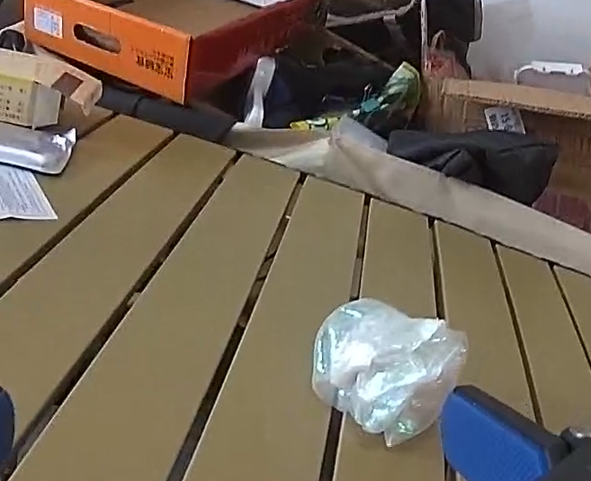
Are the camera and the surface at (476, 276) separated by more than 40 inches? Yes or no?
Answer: No.
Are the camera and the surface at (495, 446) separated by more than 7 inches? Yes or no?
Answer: No.
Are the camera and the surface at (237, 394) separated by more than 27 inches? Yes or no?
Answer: No.
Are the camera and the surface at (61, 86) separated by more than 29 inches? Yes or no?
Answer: No.
